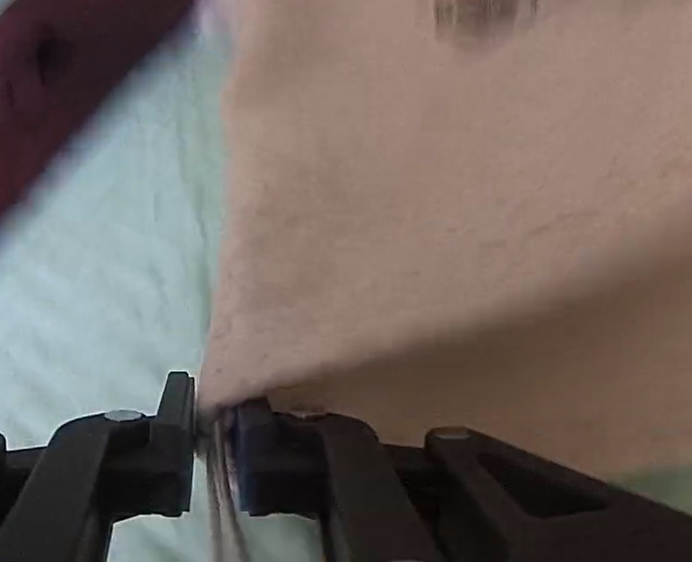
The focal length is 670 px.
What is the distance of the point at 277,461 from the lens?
10.1cm

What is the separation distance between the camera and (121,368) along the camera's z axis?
7.73 inches

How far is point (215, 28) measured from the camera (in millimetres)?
303

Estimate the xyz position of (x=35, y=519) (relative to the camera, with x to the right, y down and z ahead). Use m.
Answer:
(-0.035, 0.029, 0.068)

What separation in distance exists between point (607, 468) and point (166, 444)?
0.11 meters

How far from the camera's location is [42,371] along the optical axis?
201mm

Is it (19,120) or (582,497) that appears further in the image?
(19,120)

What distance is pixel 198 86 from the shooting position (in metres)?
0.28

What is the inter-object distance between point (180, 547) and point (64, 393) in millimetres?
69

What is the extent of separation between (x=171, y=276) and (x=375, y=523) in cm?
15.6

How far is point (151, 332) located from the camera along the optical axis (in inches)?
8.00

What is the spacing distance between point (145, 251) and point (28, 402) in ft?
0.22

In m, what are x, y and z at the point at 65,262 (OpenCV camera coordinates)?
(-0.102, -0.006, 0.230)

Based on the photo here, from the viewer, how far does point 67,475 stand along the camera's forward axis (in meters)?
0.08

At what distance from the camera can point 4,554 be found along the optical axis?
6.1 cm

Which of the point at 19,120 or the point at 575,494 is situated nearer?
the point at 575,494
